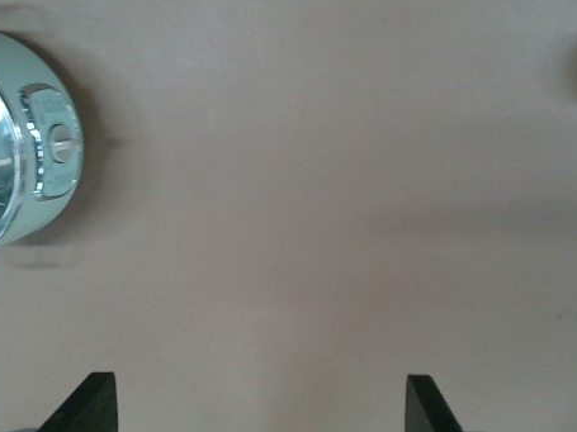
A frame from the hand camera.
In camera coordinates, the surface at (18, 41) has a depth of 22.7 in.
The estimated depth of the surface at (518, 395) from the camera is 25.5 in.
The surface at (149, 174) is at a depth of 23.9 in.
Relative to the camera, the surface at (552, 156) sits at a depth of 22.1 in.
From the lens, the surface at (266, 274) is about 24.8 in away.
